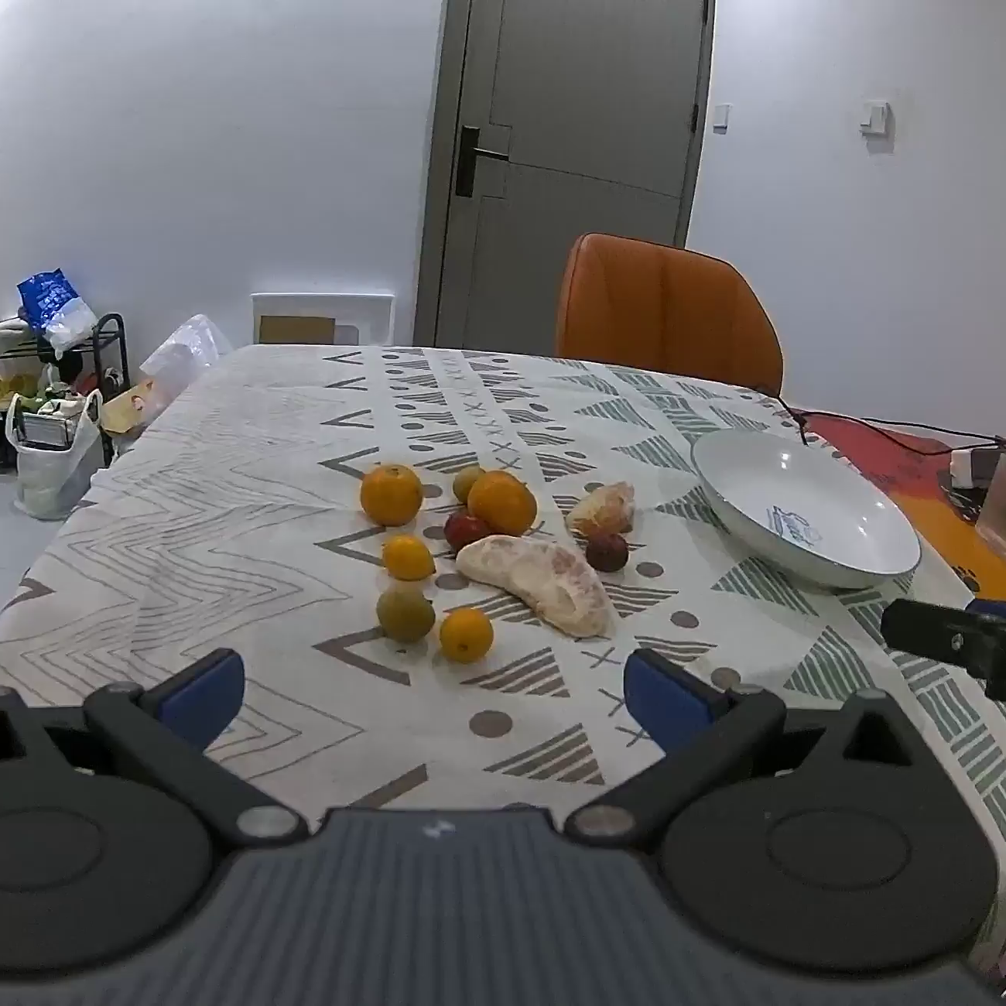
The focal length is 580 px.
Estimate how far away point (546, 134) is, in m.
1.498
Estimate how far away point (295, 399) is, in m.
0.505
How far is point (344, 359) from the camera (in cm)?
61.0
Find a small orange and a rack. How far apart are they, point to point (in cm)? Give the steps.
Small orange: pixel (388, 487), depth ≈ 34.2 cm
Rack: pixel (104, 337), depth ≈ 160.5 cm
Offset in the image plane ≈ 121.4 cm
Depth offset = 160.5 − 34.2 = 126.3 cm
Straight-line distance = √(offset in the image plane² + depth offset²) = √(121.4² + 126.3²) = 175.2 cm
